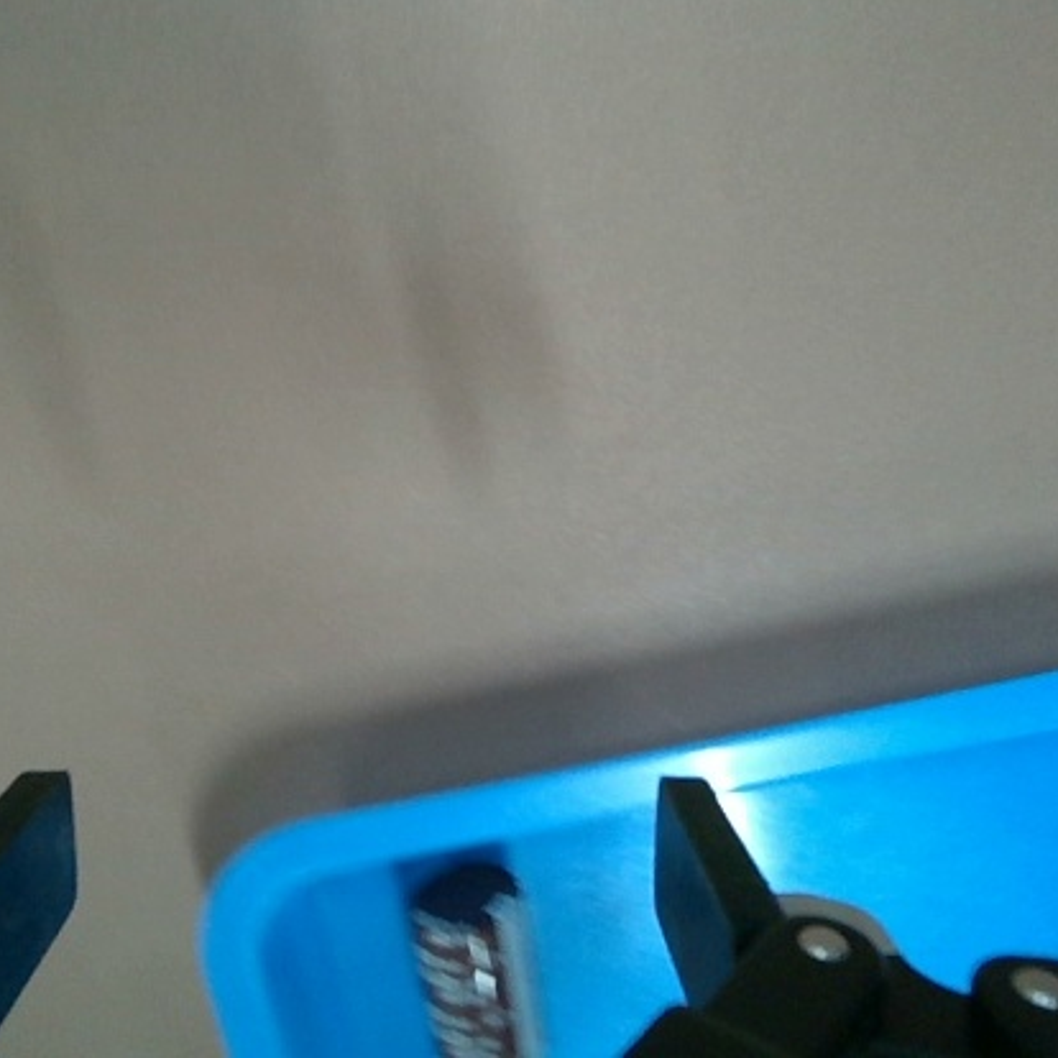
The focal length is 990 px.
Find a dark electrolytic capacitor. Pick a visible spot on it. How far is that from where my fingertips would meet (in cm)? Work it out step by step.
Where the fingertips would meet: pixel (365, 830), depth ≈ 16.4 cm
Dark electrolytic capacitor: pixel (466, 916), depth ≈ 24.3 cm
Ahead = object depth − fingertip depth = 24.3 − 16.4 = 7.9 cm
Right of the fingertips ≈ 2.0 cm
Down from the fingertips ≈ 5.1 cm
Total distance = √(ahead² + right² + down²) = √(7.9² + 2.0² + 5.1²) = 9.6 cm
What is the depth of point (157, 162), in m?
0.235
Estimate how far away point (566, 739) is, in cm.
26.1
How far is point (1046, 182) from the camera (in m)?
0.231
